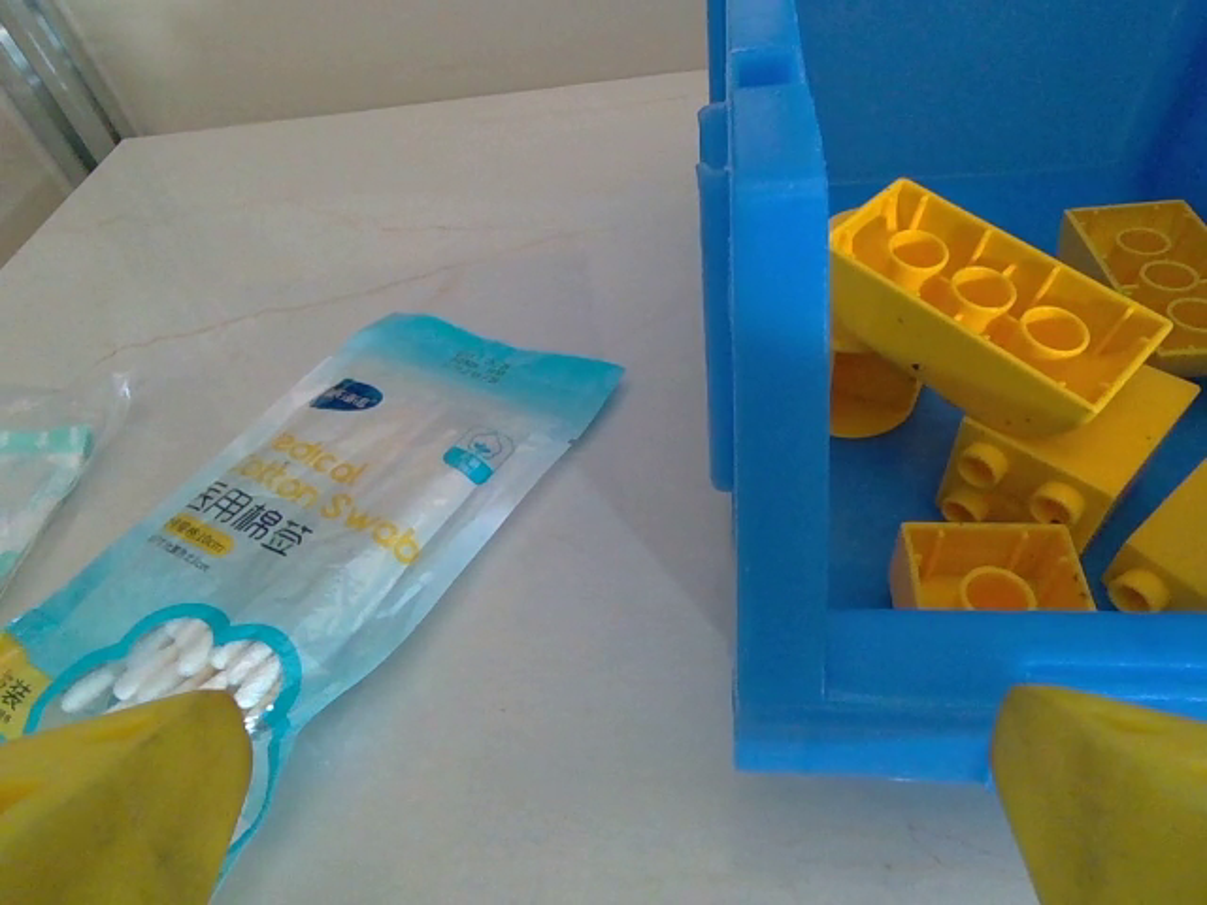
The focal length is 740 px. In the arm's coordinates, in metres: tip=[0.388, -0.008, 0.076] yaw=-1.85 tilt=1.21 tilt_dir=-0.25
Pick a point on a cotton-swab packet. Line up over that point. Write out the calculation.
Cotton-swab packet: at (321, 547)
Where the gripper would land: (648, 865)
Gap right in the picture: about -0.076 m
Gap up in the picture: about 0.069 m
Picture right, in the arm's axes = (cos(yaw), sin(yaw)) = (cos(-1.85), sin(-1.85)) = (-0.276, -0.961)
Picture up, in the arm's axes = (-sin(yaw), cos(yaw)) = (0.961, -0.276)
Move = gap right * picture right + gap up * picture up = -0.076 * (-0.276, -0.961) + 0.069 * (0.961, -0.276) = (0.087, 0.054) m
New position = tip + move = (0.388, -0.008) + (0.087, 0.054) = (0.475, 0.046) m
Length of the move = sqrt(0.087^2 + 0.054^2) = 0.102 m
Lined up to begin with (within 0.02 m)? 0.102 >= 0.02, so no
